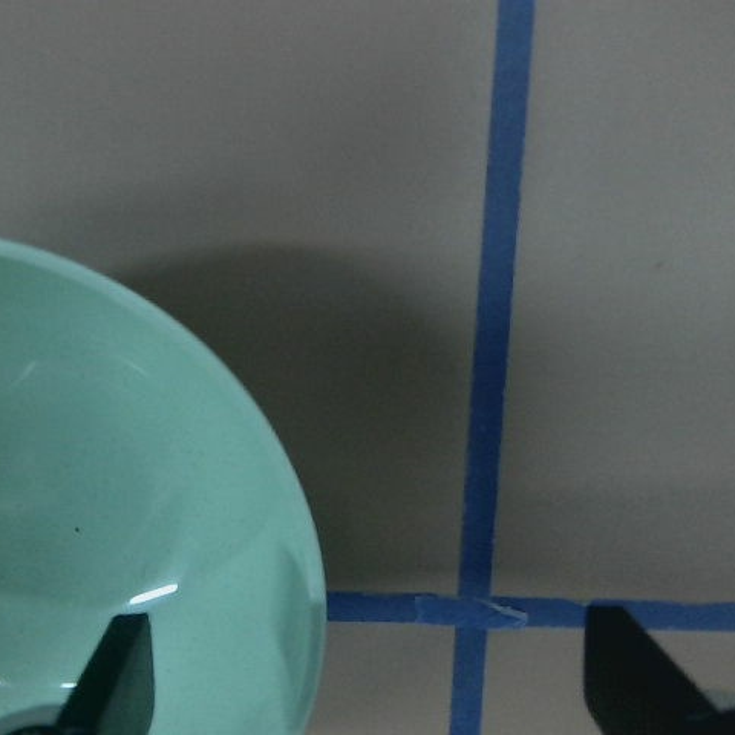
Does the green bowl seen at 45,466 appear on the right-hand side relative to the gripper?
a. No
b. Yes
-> a. No
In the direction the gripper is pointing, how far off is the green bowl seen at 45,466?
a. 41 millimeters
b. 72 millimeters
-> a. 41 millimeters
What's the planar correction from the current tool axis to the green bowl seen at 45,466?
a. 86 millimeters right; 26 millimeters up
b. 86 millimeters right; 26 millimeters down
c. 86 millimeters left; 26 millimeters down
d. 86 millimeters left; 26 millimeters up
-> d. 86 millimeters left; 26 millimeters up
